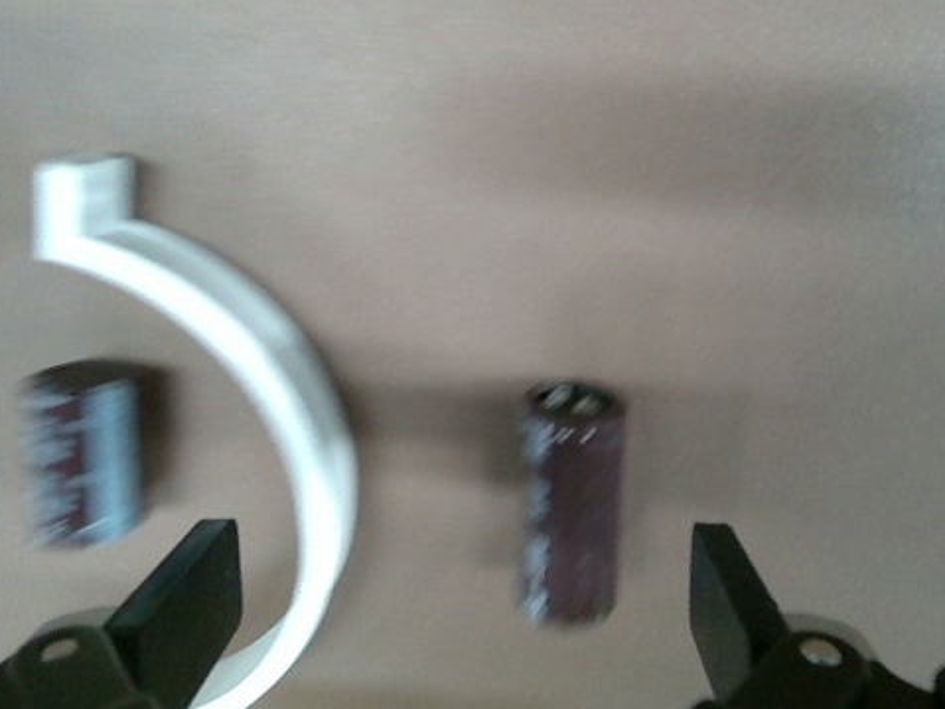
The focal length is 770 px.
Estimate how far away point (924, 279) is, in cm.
20.9
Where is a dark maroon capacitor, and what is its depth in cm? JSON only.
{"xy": [571, 506], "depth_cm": 20.5}
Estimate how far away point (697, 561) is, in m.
0.142
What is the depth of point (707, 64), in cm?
20.0
